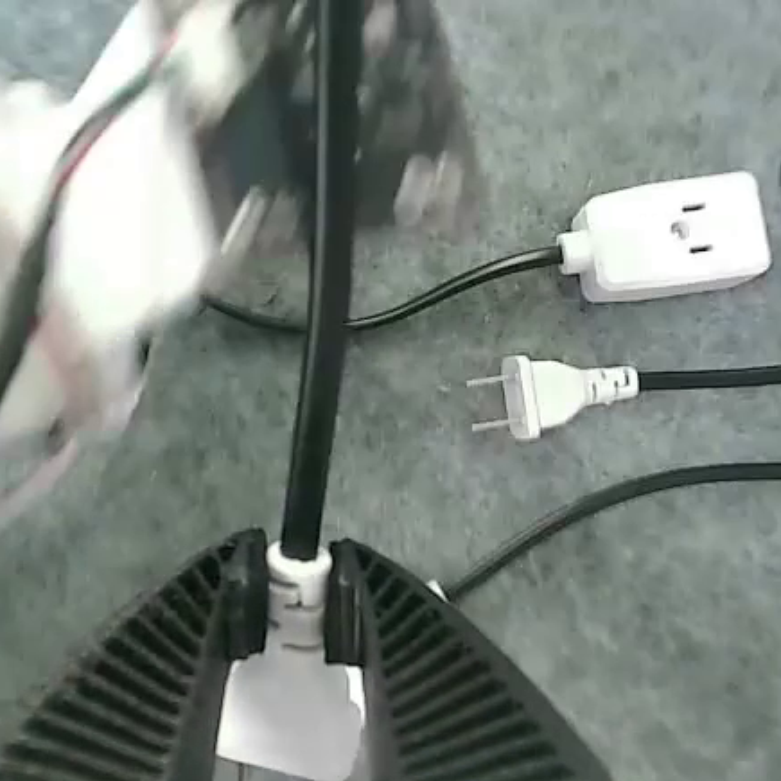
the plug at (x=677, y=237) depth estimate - 9.1 inches
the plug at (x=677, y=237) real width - 1.3 inches
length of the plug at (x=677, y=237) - 2.2 inches
